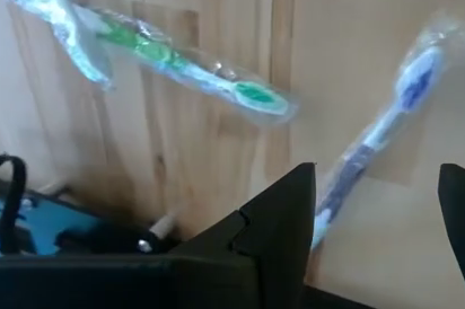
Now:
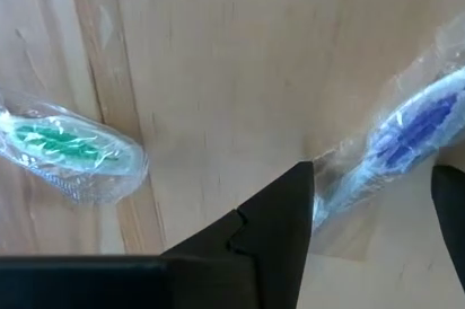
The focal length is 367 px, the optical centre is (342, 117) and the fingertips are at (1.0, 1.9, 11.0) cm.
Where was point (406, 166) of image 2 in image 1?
[417, 107]
